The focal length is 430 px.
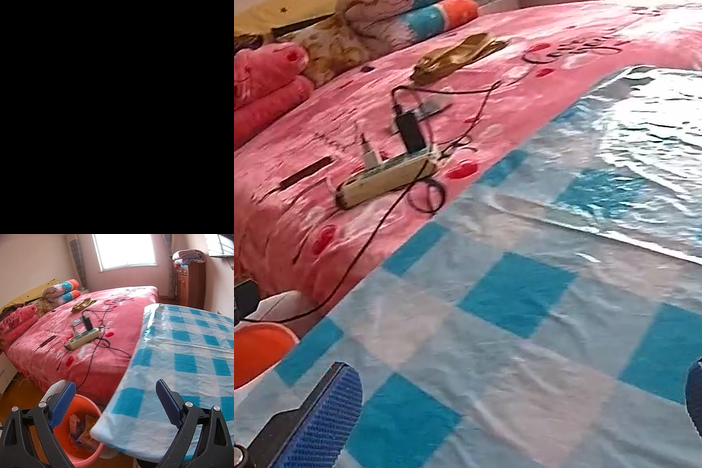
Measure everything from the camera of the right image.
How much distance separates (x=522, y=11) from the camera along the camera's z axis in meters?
1.93

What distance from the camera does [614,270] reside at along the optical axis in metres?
0.25

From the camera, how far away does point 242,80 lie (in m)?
1.47

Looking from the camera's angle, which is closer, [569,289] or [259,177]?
[569,289]

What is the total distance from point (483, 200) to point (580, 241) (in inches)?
3.89

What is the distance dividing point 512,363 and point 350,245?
1.271 feet

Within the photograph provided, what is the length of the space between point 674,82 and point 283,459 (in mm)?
507

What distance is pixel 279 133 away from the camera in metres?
1.47

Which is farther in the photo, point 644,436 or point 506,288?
point 506,288

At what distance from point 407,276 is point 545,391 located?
0.14 metres

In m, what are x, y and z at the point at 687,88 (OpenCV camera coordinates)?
(0.242, -0.168, 0.415)

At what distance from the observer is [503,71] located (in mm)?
1022

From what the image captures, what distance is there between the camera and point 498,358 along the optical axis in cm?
22.6

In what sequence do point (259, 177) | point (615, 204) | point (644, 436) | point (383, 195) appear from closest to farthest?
point (644, 436) < point (615, 204) < point (383, 195) < point (259, 177)

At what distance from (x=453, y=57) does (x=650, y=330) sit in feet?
3.87

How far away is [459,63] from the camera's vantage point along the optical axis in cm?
117.9

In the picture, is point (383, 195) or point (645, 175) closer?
point (645, 175)

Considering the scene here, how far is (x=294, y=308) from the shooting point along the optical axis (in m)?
0.58

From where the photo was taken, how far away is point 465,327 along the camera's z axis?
25.1cm

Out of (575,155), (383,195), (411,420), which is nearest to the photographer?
(411,420)

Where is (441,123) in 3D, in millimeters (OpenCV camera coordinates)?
(-58, -229, 867)

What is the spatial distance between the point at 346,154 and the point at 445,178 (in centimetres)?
39.7

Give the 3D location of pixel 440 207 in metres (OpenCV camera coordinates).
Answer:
(-0.037, -0.036, 0.575)
